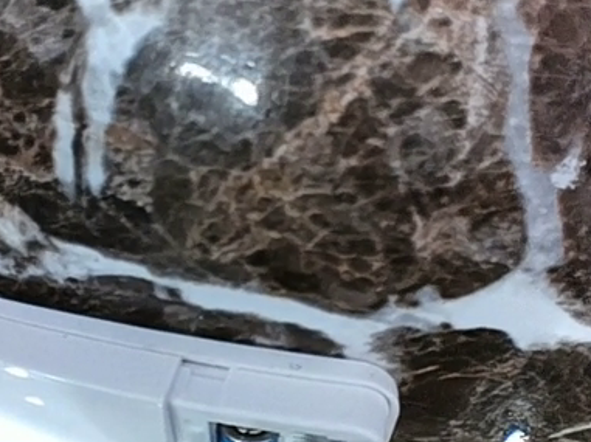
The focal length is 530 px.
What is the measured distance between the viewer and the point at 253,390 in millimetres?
79

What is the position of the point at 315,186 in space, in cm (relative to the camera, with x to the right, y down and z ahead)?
(0.3, -0.4, 6.8)

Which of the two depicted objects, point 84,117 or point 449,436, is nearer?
point 84,117

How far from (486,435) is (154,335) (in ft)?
0.208

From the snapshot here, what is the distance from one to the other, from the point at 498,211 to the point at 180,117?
0.042 meters

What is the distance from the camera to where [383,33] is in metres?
0.055

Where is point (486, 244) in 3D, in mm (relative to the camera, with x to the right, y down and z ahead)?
(25, 3, 68)

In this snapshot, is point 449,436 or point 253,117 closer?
point 253,117

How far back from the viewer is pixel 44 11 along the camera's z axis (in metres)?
0.060

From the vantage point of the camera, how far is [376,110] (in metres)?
0.061

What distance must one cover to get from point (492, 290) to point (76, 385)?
0.214ft

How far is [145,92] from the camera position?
0.212 feet

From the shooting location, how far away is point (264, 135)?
65 millimetres

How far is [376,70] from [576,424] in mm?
75

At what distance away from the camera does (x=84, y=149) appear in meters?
0.071

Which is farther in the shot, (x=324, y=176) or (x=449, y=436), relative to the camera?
(x=449, y=436)

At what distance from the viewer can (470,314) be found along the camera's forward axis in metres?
0.075

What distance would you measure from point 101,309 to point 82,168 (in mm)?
29

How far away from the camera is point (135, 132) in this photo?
0.068 meters

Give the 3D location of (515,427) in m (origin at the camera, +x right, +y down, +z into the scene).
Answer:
(0.041, 0.038, 0.088)

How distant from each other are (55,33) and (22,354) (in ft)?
0.173
